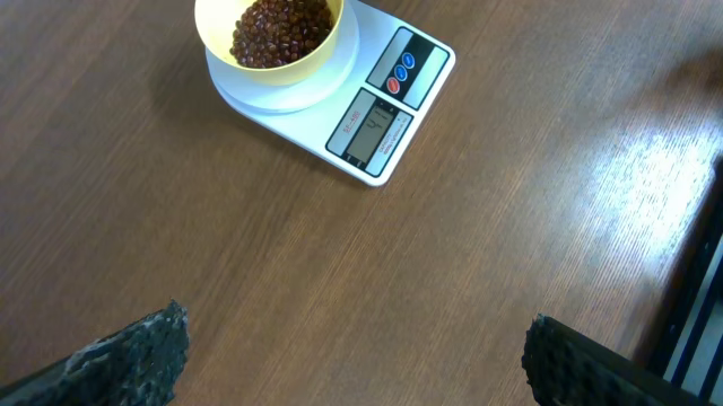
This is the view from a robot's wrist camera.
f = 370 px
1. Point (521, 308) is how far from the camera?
30.9 centimetres
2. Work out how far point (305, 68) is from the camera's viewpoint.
29.1 centimetres
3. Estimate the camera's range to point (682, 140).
33.1 centimetres
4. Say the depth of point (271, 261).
33.0 centimetres
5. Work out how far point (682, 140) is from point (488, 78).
18.3 centimetres
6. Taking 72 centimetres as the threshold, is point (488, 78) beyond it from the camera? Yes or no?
no
